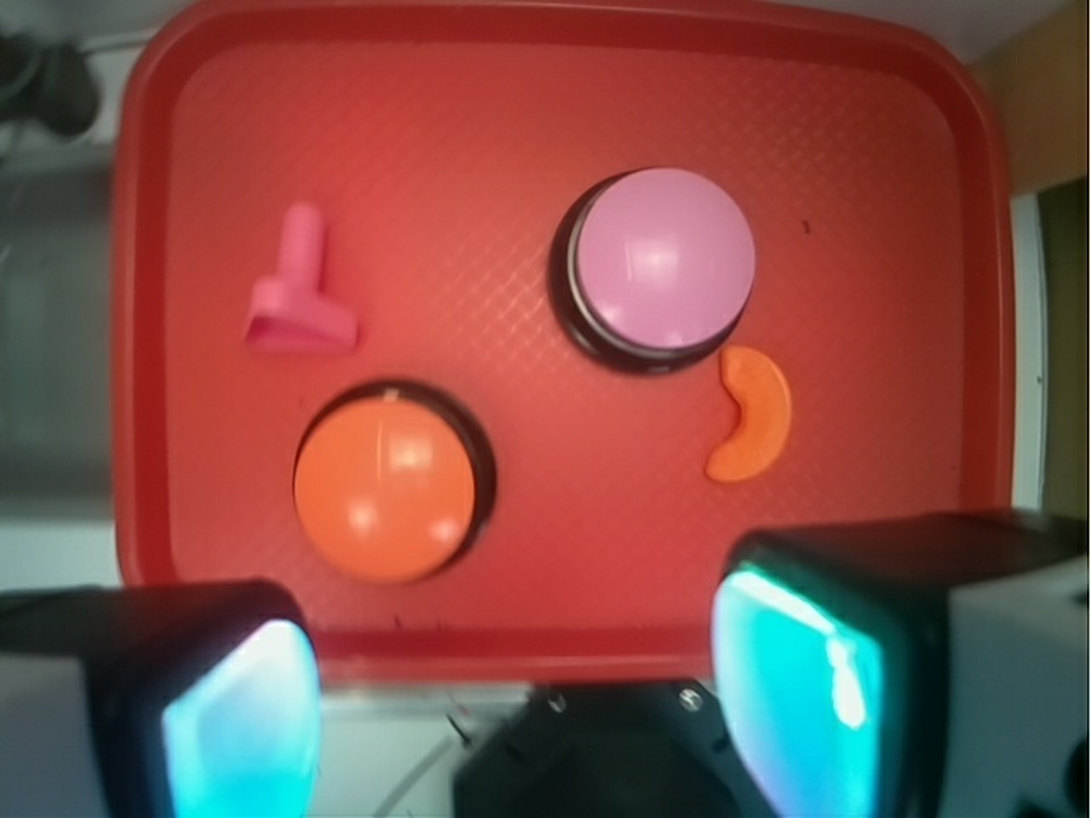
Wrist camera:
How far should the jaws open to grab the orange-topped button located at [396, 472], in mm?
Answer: 78mm
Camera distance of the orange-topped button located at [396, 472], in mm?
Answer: 212mm
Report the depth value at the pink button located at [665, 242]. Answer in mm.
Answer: 216mm
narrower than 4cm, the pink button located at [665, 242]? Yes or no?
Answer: No
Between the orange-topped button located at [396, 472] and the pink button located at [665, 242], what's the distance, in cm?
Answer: 13.6cm
